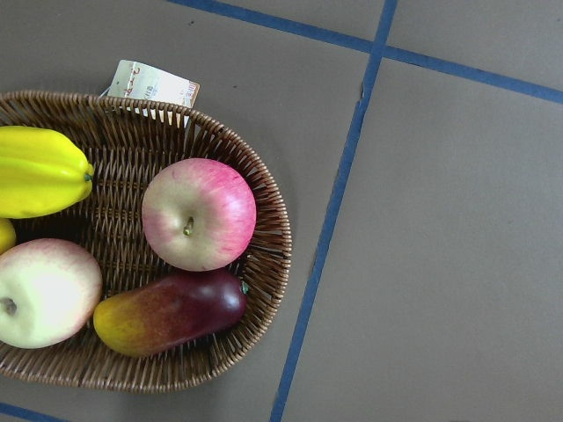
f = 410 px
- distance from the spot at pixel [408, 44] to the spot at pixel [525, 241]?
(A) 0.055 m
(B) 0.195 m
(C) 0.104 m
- B
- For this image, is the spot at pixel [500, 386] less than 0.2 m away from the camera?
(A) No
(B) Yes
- A
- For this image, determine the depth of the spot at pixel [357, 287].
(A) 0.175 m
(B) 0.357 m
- B
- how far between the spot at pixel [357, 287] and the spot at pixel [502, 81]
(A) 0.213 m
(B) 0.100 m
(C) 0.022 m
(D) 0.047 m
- A
